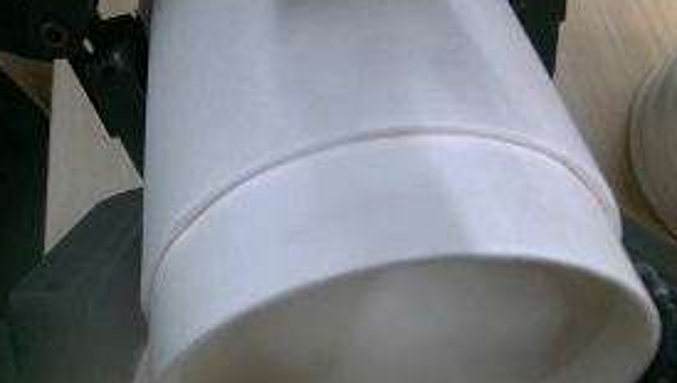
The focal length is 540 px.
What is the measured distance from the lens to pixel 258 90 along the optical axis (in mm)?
61

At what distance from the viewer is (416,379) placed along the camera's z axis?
8.7 centimetres

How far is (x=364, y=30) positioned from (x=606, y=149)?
153 millimetres

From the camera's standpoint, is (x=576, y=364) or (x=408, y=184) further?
(x=576, y=364)

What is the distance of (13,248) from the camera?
0.723 feet

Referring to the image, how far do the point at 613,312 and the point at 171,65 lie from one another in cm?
6.5

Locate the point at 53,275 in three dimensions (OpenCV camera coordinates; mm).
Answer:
(-36, 11, 65)

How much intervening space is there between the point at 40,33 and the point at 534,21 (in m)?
0.10

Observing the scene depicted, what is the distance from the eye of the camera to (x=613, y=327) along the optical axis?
7.1 centimetres

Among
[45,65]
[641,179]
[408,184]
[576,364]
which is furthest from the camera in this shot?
[45,65]

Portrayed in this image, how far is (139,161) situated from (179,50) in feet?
0.17

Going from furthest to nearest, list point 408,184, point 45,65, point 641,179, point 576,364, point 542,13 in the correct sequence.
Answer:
point 45,65
point 641,179
point 542,13
point 576,364
point 408,184

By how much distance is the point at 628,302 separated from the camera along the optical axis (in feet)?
0.21

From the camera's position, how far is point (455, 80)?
0.06 meters

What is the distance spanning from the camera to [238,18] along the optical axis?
0.07m

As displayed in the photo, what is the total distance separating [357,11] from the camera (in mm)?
63

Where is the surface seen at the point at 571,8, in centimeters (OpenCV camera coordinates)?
(8.7, -6.9, 20.7)

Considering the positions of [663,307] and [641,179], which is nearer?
[663,307]

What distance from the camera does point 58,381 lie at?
6.4 centimetres

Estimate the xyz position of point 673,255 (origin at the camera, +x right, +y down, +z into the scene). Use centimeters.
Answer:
(4.5, 0.9, 7.6)

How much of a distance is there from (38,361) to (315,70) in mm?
48

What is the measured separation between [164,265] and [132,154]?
0.194 ft

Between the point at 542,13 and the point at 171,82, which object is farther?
the point at 542,13
